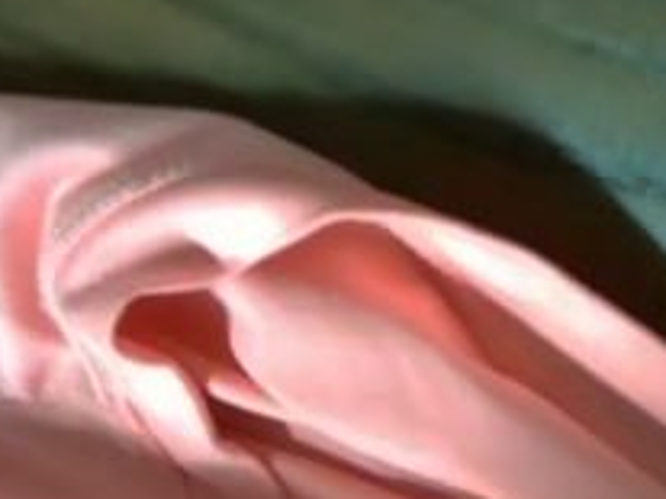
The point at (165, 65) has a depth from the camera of 6.4 inches.
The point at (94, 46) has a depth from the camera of 6.7 inches.
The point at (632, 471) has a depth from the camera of 5.4 inches.
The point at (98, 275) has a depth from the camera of 6.7 inches.
